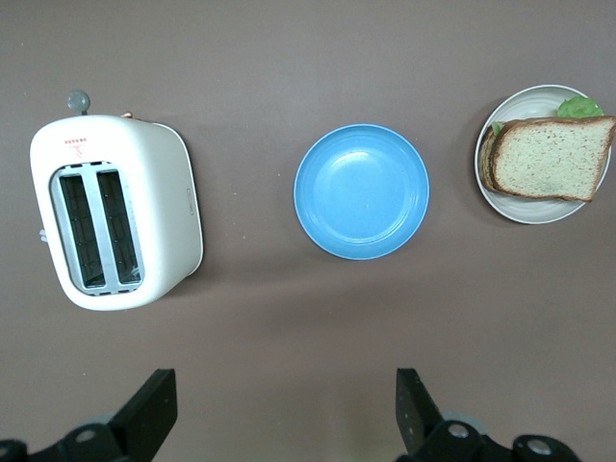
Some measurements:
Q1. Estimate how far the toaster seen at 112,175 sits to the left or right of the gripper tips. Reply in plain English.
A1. I need to move sideways to line up with the toaster seen at 112,175, and the move is 218mm to the left.

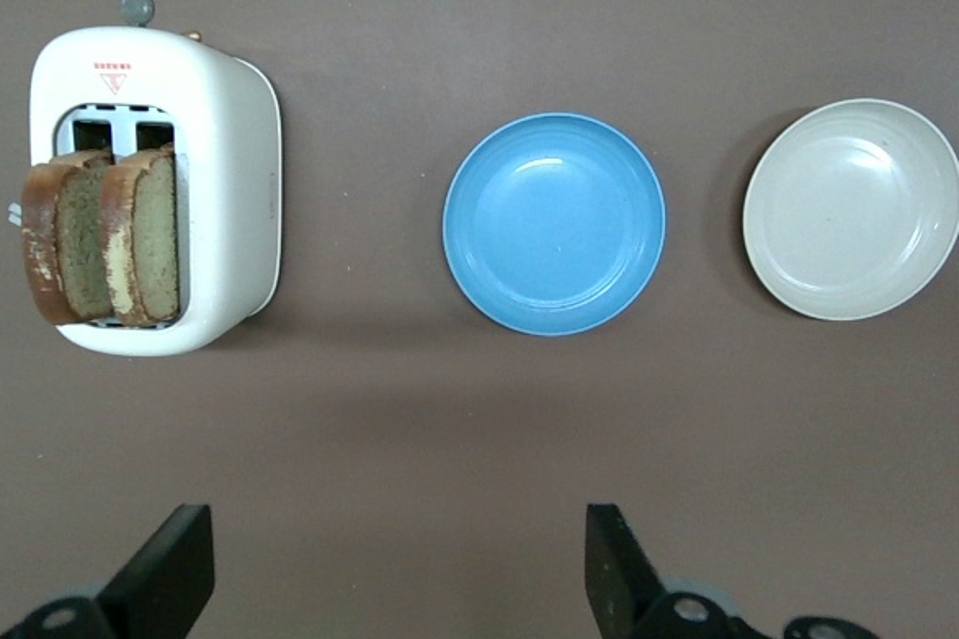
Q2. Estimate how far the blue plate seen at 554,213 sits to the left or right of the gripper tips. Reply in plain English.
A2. I need to move sideways to line up with the blue plate seen at 554,213, and the move is 113mm to the right.

